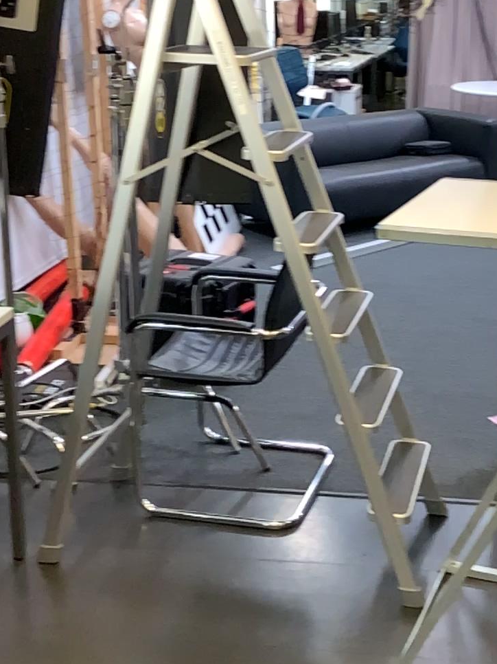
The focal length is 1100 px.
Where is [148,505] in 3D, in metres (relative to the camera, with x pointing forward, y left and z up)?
(3.47, 0.30, -0.52)

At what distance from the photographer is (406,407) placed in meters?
4.31

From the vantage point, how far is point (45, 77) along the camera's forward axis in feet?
11.8

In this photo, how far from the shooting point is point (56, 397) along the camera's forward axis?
4041 millimetres

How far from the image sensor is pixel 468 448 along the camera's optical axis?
12.8 feet

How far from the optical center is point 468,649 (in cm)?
270

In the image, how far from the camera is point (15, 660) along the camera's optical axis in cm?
275

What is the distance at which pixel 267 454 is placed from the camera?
3.80 metres

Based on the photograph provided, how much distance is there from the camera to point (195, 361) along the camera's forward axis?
12.1 ft

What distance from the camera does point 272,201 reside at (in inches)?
110
